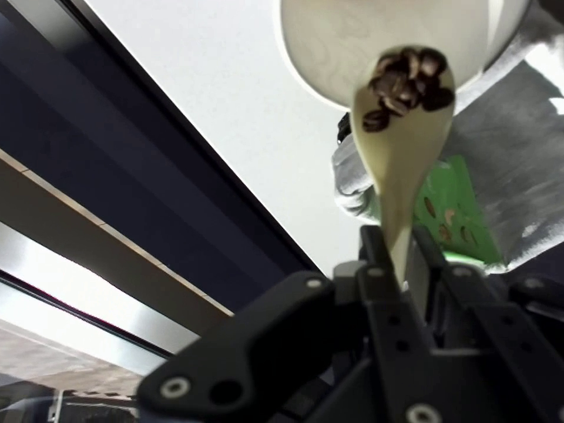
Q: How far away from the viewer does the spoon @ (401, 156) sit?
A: 15.1cm
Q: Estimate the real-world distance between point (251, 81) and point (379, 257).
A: 19.1cm
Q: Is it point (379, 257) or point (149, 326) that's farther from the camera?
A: Point (149, 326)
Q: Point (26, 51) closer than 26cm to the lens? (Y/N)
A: N
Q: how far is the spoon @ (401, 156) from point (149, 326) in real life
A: 35.2cm
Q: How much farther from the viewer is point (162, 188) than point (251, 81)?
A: 55.1cm
